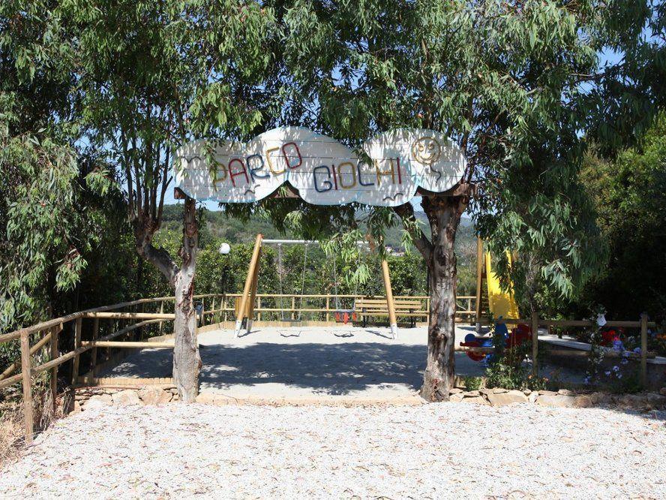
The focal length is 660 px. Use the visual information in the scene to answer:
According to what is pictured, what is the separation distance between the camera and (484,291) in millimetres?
14127

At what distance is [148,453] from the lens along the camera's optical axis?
547 cm

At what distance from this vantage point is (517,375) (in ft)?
25.0

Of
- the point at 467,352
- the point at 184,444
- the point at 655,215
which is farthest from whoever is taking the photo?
the point at 655,215

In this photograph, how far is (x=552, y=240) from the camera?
7076mm

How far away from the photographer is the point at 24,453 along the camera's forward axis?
539 centimetres

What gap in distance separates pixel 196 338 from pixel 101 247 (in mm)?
1669

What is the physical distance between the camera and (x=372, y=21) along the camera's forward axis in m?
6.63

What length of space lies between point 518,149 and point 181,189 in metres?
3.71

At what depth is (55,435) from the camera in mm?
5988

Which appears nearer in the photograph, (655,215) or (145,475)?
(145,475)

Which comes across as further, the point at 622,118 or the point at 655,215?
the point at 655,215

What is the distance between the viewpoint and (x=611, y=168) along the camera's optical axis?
39.9 feet

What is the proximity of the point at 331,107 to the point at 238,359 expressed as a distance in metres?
5.31

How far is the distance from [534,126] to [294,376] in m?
4.70

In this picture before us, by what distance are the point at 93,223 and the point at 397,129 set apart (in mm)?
3583

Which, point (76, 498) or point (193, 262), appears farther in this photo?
point (193, 262)

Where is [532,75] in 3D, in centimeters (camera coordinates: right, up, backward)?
(224, 197, -737)

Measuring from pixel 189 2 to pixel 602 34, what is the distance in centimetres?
429

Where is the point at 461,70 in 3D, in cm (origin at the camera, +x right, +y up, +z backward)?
(137, 192, -699)

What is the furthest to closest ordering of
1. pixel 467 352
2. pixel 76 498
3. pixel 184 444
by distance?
pixel 467 352 > pixel 184 444 > pixel 76 498

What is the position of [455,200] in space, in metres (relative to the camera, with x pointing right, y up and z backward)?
(1.42, 0.58, -7.60)

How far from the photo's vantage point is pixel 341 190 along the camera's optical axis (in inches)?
288
